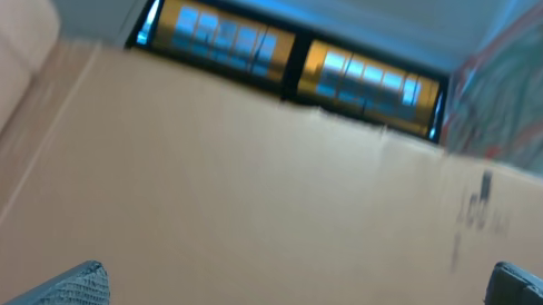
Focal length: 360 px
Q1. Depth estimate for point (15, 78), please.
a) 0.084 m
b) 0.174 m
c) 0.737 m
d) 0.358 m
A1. c)

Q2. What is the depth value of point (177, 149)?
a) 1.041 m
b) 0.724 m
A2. b)

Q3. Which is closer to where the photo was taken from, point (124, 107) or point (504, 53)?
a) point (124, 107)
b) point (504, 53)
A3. a)

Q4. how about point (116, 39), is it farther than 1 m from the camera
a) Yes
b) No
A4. a)

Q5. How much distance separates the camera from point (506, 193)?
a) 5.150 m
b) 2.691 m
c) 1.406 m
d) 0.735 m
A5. d)

